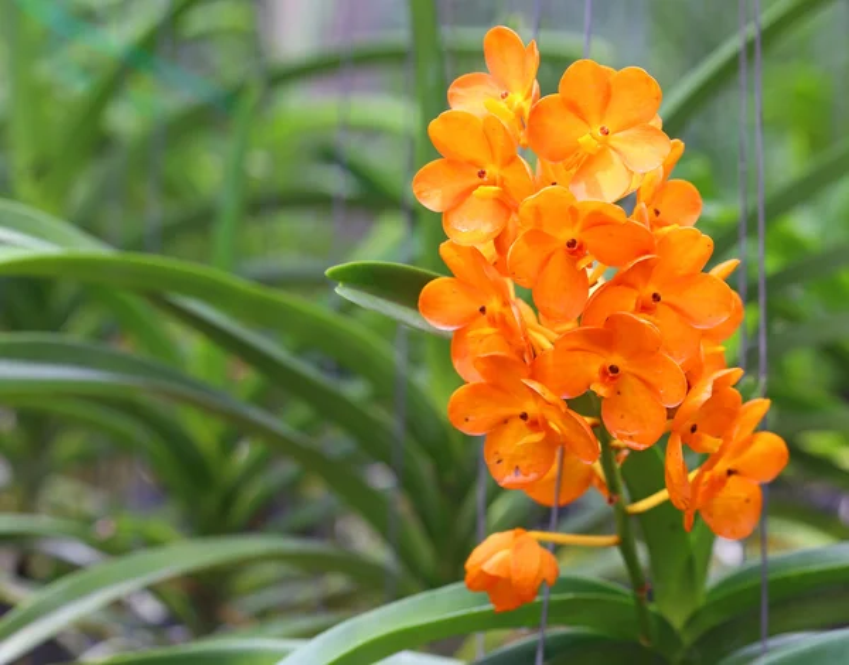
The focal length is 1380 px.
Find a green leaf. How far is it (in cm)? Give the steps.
Location: (321, 399)
Edge pixels: (157, 300), (443, 504)
Size in the image = √((443 − 157)² + (504 − 300)²) = 351 px
True size ≈ 17.8 cm
Distance = focal length × true size ÷ size in the image = 1380 × 17.8 ÷ 351 = 70.0 cm
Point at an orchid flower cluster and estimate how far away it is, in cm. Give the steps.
Location: (583, 303)
Edge pixels: (511, 31), (634, 511)
Size in the image = √((634 − 511)² + (511 − 31)²) = 496 px
True size ≈ 15.9 cm
Distance = focal length × true size ÷ size in the image = 1380 × 15.9 ÷ 496 = 44.2 cm
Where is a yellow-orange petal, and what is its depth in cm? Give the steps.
Location: (634, 413)
Edge pixels: (619, 378), (650, 444)
Size in the image = √((650 − 619)² + (444 − 378)²) = 73 px
True size ≈ 2.3 cm
Distance = focal length × true size ÷ size in the image = 1380 × 2.3 ÷ 73 = 43.5 cm
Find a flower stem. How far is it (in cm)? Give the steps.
Location: (627, 536)
Edge pixels: (602, 426), (650, 644)
Size in the image = √((650 − 602)² + (644 − 426)²) = 223 px
True size ≈ 7.9 cm
Distance = focal length × true size ÷ size in the image = 1380 × 7.9 ÷ 223 = 48.9 cm
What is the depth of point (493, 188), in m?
0.45
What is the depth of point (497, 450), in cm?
44.9
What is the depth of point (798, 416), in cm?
82.1
